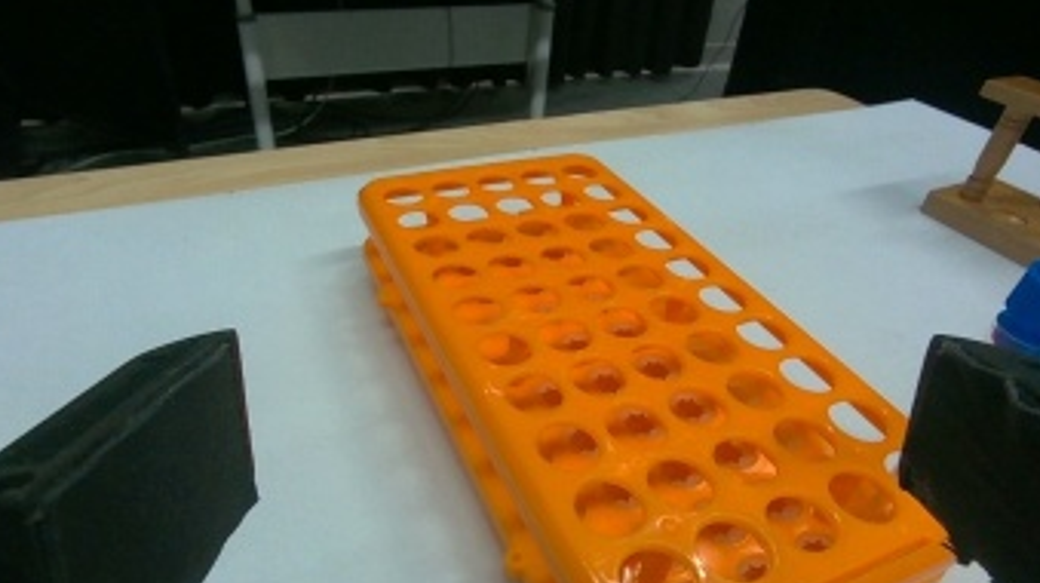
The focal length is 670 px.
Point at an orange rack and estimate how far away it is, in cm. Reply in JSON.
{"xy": [676, 443], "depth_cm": 19.2}
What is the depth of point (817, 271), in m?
0.367
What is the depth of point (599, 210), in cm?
30.0
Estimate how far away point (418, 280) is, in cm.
24.8
